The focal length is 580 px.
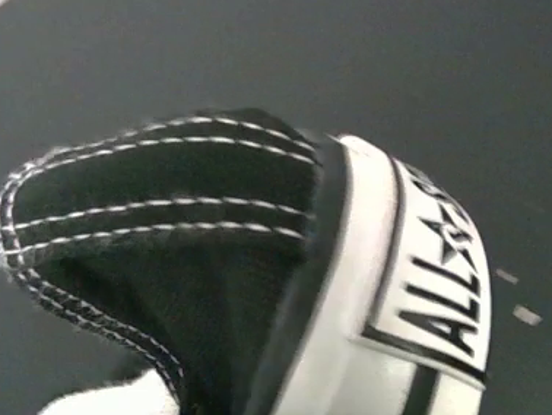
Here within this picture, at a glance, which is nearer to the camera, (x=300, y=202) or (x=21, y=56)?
(x=300, y=202)

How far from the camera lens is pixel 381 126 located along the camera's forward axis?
26.8 centimetres

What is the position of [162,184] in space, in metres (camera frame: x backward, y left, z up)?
(-0.088, 0.017, 0.003)

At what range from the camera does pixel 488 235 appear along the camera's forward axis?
0.221m

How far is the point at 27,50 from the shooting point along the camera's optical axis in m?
0.427

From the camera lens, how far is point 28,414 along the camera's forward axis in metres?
0.262

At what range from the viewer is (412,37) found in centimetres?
29.0

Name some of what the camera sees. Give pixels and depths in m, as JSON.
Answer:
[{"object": "sneaker", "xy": [320, 333], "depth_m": 0.073}]

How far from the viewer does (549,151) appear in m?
0.229

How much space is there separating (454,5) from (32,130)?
0.866ft

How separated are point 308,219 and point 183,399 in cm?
3.7

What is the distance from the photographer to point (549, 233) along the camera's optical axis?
0.212 metres

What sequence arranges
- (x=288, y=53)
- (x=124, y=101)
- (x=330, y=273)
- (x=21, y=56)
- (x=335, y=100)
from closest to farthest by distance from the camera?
1. (x=330, y=273)
2. (x=335, y=100)
3. (x=288, y=53)
4. (x=124, y=101)
5. (x=21, y=56)

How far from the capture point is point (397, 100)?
0.895 feet

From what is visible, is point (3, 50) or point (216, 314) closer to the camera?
point (216, 314)

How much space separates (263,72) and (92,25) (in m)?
0.159

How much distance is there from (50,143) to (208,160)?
0.302 m

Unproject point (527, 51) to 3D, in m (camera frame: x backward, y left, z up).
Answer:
(-0.258, -0.115, 0.071)
